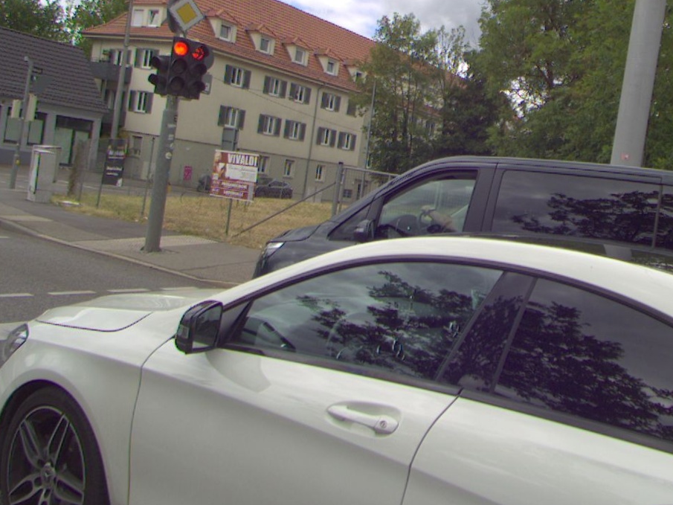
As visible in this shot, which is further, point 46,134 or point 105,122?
point 105,122

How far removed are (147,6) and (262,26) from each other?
8.20 metres

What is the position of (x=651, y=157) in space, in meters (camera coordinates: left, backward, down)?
(-4.64, -10.21, -1.34)

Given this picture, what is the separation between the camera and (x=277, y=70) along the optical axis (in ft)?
183

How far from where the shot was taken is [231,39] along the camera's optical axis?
175 ft

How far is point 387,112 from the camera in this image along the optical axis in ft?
138

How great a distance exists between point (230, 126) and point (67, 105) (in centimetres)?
1252

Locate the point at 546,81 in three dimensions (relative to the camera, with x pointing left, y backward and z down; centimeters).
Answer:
(-759, -2541, -593)

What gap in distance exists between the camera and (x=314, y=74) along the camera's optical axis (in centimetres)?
5971

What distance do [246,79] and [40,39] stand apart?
13.6 m

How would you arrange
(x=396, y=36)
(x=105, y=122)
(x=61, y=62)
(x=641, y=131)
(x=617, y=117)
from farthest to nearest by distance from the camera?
(x=105, y=122), (x=61, y=62), (x=396, y=36), (x=617, y=117), (x=641, y=131)

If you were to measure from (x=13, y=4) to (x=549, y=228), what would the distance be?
56237mm

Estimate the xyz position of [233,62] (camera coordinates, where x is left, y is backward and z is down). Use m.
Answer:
(7.12, -53.07, -13.03)

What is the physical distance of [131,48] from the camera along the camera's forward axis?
52.7m

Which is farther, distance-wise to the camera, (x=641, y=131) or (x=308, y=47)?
(x=308, y=47)

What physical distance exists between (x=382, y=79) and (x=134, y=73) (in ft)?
63.7

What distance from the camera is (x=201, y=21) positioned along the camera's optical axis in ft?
38.3

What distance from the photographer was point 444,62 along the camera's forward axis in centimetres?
4650

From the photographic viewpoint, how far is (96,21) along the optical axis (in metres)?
61.3

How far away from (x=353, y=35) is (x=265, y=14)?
1277 centimetres

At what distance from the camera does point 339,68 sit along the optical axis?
62832 mm

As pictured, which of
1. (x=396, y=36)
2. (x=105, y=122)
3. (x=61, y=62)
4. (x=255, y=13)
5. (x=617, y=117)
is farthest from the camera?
(x=255, y=13)
